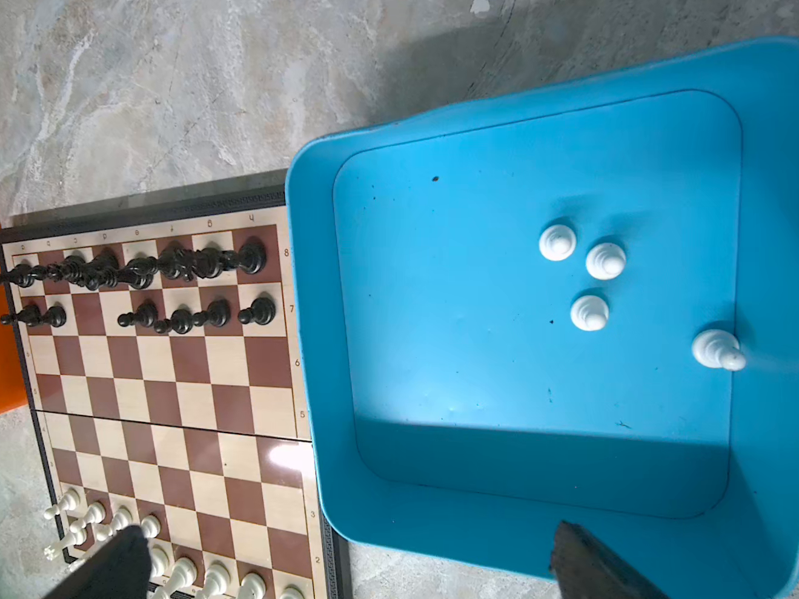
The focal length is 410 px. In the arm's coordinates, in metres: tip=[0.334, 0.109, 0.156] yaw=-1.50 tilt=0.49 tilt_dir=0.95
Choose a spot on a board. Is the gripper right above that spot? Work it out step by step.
Board: at (169, 419)
Where the gripper would land: (443, 369)
Offset right in the image: about -0.192 m
Offset up in the image: about -0.054 m
Image right, in the arm's axes = (cos(yaw), sin(yaw)) = (cos(-1.50), sin(-1.50)) = (0.071, -0.997)
Image up, in the arm's axes = (-sin(yaw), cos(yaw)) = (0.997, 0.071)
Move = offset right * image right + offset up * image up = -0.192 * (0.071, -0.997) + (-0.054) * (0.997, 0.071) = (-0.067, 0.188) m
Target = tip + move = (0.334, 0.109) + (-0.067, 0.188) = (0.267, 0.297) m
Length of the move = sqrt((-0.067)^2 + 0.188^2) = 0.200 m
Lined up (within 0.02 m)? 0.200 >= 0.02, so no
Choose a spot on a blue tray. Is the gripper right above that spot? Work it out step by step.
Blue tray: at (496, 421)
Where the gripper would land: (443, 369)
Offset right in the image: about 0.028 m
Offset up in the image: about -0.025 m
Image right, in the arm's axes = (cos(yaw), sin(yaw)) = (cos(-1.50), sin(-1.50)) = (0.071, -0.997)
Image up, in the arm's axes = (-sin(yaw), cos(yaw)) = (0.997, 0.071)
Move = offset right * image right + offset up * image up = 0.028 * (0.071, -0.997) + (-0.025) * (0.997, 0.071) = (-0.023, -0.030) m
Target = tip + move = (0.334, 0.109) + (-0.023, -0.030) = (0.311, 0.079) m
Length of the move = sqrt((-0.023)^2 + (-0.030)^2) = 0.038 m
Lined up (within 0.02 m)? 0.038 >= 0.02, so no
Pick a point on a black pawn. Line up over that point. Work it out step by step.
Black pawn: at (261, 313)
Where the gripper would land: (443, 369)
Offset right in the image: about -0.103 m
Offset up in the image: about 0.026 m
Image right, in the arm's axes = (cos(yaw), sin(yaw)) = (cos(-1.50), sin(-1.50)) = (0.071, -0.997)
Image up, in the arm's axes = (-sin(yaw), cos(yaw)) = (0.997, 0.071)
Move = offset right * image right + offset up * image up = -0.103 * (0.071, -0.997) + 0.026 * (0.997, 0.071) = (0.019, 0.105) m
Target = tip + move = (0.334, 0.109) + (0.019, 0.105) = (0.353, 0.214) m
Length of the move = sqrt(0.019^2 + 0.105^2) = 0.107 m
Lined up before the move (within 0.02 m)? 0.107 >= 0.02, so no
